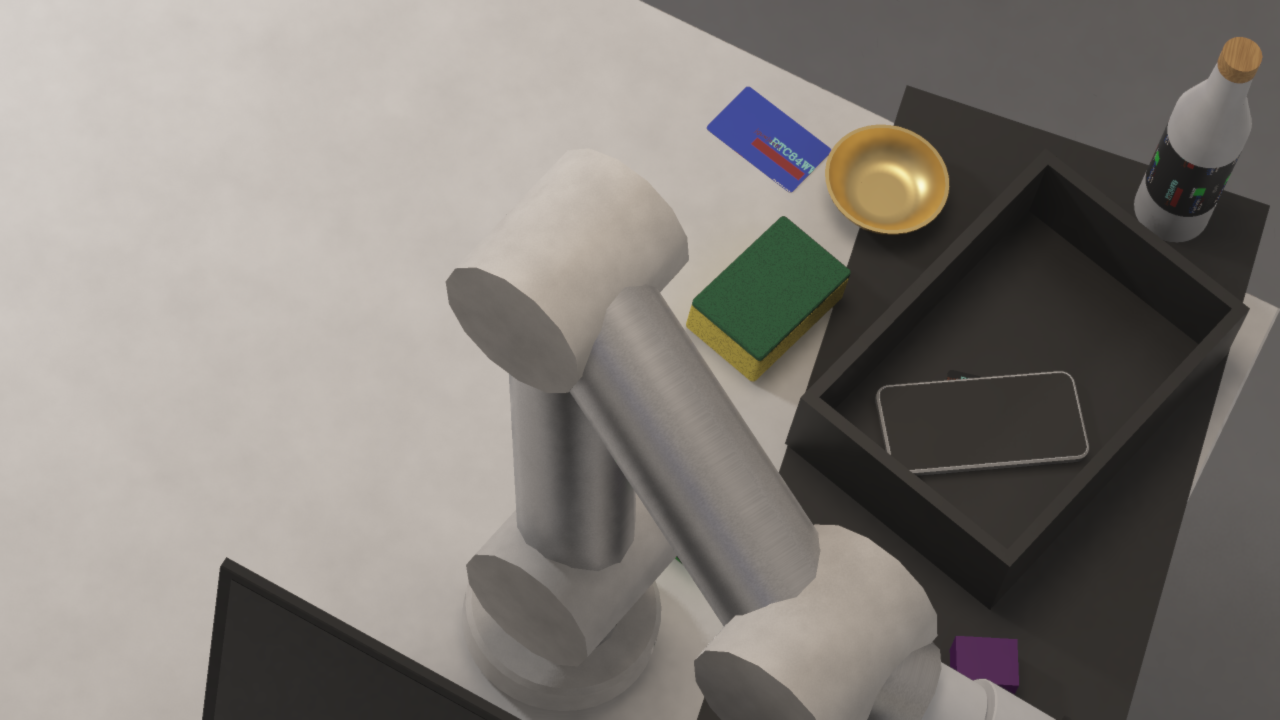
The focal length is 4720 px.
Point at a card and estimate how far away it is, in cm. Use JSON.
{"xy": [769, 139], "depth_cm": 367.6}
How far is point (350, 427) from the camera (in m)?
3.512
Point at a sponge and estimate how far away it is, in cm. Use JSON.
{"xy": [767, 298], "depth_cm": 356.3}
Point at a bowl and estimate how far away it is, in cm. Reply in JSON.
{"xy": [886, 179], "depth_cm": 366.9}
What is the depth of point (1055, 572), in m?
3.531
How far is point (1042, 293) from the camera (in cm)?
364.0
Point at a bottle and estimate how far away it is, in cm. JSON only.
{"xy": [1199, 147], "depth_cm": 355.9}
